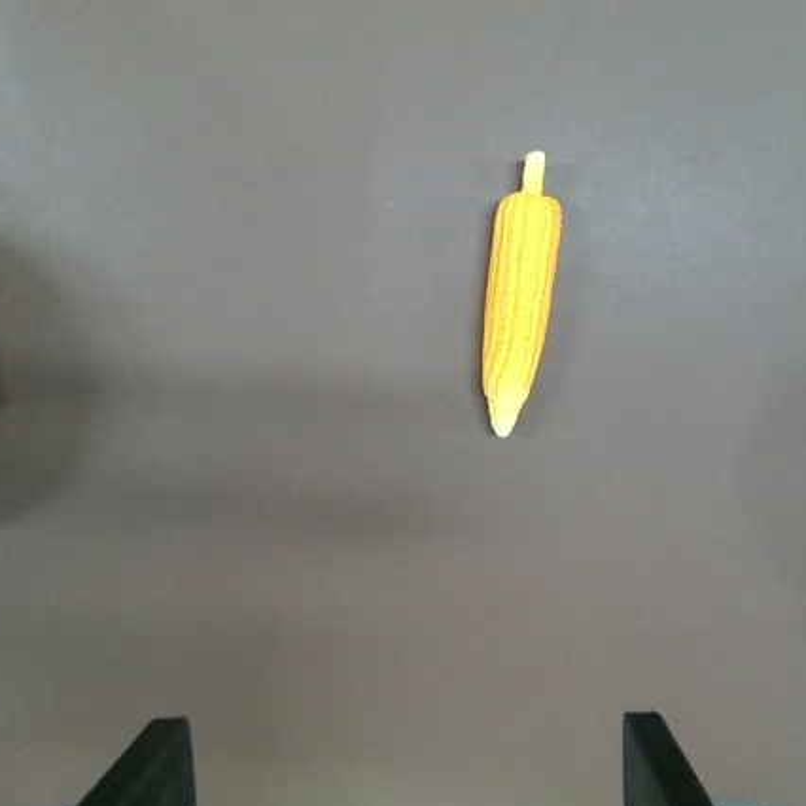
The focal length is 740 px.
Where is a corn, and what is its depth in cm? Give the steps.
Position in the image: (526, 227)
Edges: (501, 436), (537, 153)
Size in the image = sqrt((537 - 501)^2 + (436 - 153)^2) = 285 px
Real size: about 21.2 cm
Depth = focal length * real size / size in the image = 740 * 21.2 / 285 = 55.0 cm
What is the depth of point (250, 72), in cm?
54.2
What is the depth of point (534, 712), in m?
0.648
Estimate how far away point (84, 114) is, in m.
0.553
